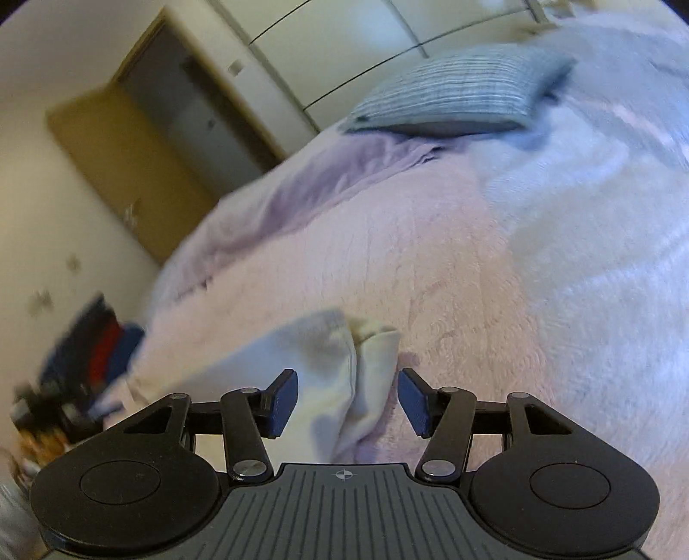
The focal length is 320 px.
Operator: For this image, determine the depth of the grey striped pillow at (457, 101). Measure in millimeters. No need to be exact. Digits only.
Robot: 388
Operator: How far does the camera sit from pixel (243, 449), in millimeters? No need to be exact. Digits only.
Robot: 64
Operator: quick check: pixel (410, 359) or pixel (206, 335) closer to cam?
Robot: pixel (410, 359)
Operator: Depth reading at pixel (187, 291), in millimeters? No need to be exact. Digits only.
Robot: 755
Operator: Quick check: how far is the grey striped pillow at (457, 101) from pixel (243, 449), in millimeters? No need to be exact. Digits only.
Robot: 495
